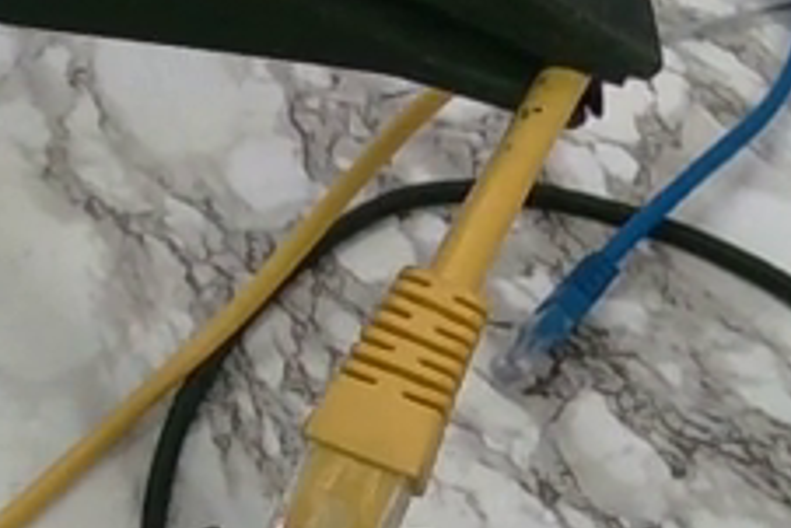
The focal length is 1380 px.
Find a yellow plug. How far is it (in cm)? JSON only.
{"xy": [390, 400], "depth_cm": 14.2}
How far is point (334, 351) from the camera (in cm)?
35.8
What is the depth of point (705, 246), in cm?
37.7
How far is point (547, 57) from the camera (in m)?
0.159
